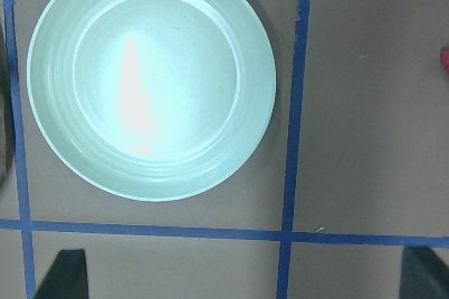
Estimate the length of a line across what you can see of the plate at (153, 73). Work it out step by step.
Physical size ≈ 19.7 cm
Opposite edges: (27, 76), (275, 76)
Size in pixels = 275 − 27 = 248 px
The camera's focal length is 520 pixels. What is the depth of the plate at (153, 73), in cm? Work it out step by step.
Depth = focal length × physical size ÷ size in pixels = 520 × 19.7 ÷ 248 = 41.3 cm
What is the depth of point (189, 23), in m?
0.41
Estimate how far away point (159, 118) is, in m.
0.44
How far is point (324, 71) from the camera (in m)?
0.43
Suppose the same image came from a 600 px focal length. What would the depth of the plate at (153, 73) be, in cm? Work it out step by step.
Depth = focal length × physical size ÷ size in pixels = 600 × 19.7 ÷ 248 = 47.7 cm
